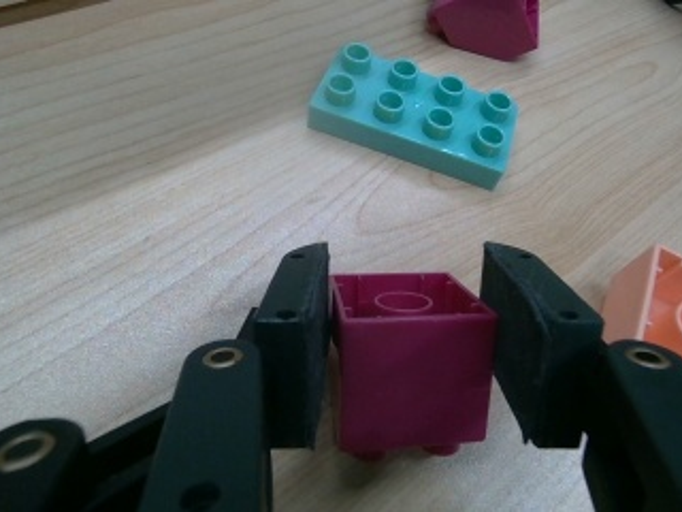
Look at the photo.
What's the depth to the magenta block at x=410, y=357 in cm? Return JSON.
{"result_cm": 8.1}
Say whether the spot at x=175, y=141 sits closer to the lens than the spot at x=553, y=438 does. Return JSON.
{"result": false}
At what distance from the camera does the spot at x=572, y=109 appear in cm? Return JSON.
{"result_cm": 16.8}
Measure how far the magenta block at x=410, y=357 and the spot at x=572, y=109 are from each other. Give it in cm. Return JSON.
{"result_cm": 13.6}
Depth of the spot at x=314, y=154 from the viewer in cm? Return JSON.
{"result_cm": 14.5}
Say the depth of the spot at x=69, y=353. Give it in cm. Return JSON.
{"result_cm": 11.0}
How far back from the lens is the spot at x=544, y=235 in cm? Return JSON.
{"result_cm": 14.0}
